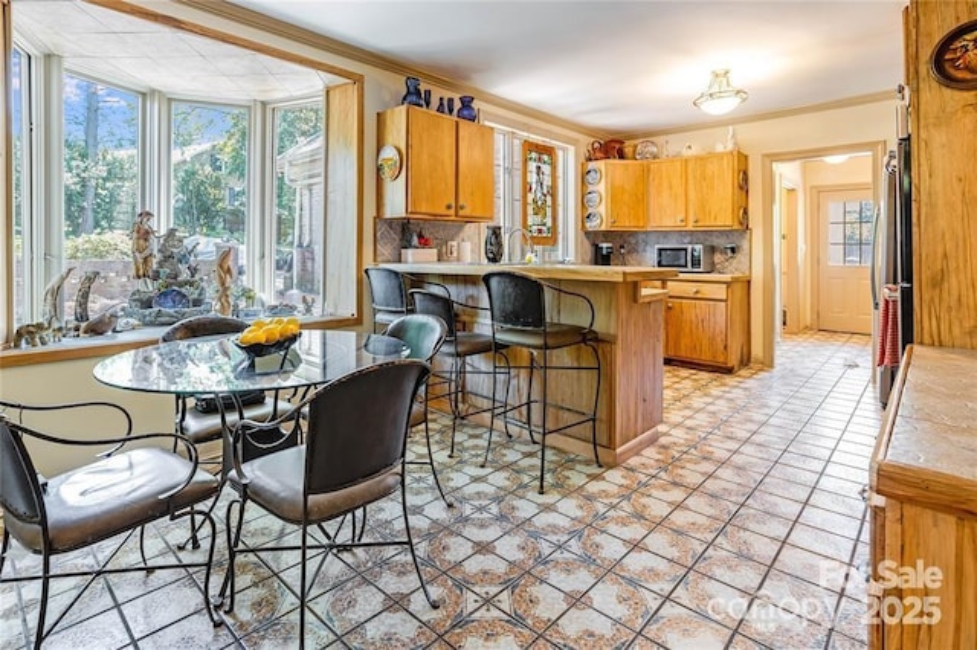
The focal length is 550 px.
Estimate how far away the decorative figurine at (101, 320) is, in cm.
300.0
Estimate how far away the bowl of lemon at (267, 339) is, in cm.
198.1
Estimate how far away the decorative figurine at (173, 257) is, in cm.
344.7
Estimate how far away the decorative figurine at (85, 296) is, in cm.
307.0
